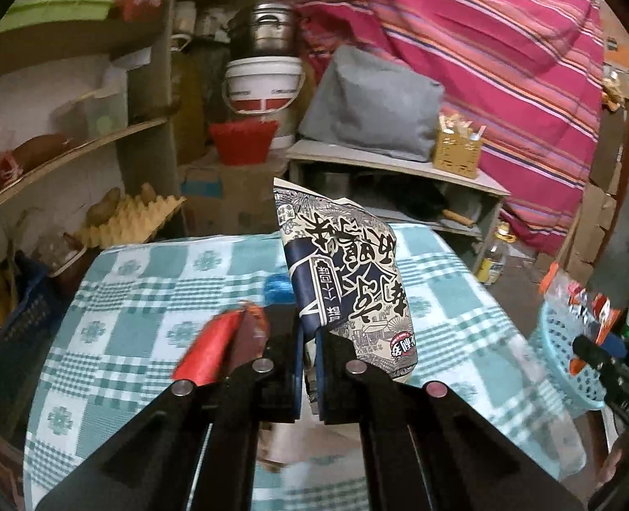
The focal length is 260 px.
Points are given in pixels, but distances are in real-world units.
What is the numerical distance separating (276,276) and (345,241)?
20.7 cm

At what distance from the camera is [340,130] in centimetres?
85.0

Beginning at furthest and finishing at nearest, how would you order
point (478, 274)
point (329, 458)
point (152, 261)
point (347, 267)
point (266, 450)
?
point (478, 274)
point (152, 261)
point (329, 458)
point (266, 450)
point (347, 267)

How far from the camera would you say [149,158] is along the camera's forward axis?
0.657 meters

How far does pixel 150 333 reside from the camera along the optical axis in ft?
0.918

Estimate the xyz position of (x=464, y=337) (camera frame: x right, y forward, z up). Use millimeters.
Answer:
(205, 297, -113)

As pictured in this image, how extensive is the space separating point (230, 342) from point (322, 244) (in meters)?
0.159

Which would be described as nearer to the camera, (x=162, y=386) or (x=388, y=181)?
(x=162, y=386)

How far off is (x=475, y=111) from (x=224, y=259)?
3.717ft

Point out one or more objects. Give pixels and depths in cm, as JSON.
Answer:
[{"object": "red packet", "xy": [211, 348], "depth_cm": 21.2}, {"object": "black-and-white printed snack bag", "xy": [347, 279], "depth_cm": 12.6}]

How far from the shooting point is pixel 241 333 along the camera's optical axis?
22.8 centimetres

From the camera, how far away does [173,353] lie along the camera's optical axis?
0.860 feet

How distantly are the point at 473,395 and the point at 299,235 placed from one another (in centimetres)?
27.9

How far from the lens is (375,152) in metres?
0.816

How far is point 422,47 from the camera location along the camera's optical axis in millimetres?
728

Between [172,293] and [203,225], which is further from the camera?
[203,225]

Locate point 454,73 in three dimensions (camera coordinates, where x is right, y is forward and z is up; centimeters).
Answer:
(58.9, 75.8, 75.6)

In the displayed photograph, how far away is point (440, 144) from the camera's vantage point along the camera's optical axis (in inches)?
27.50
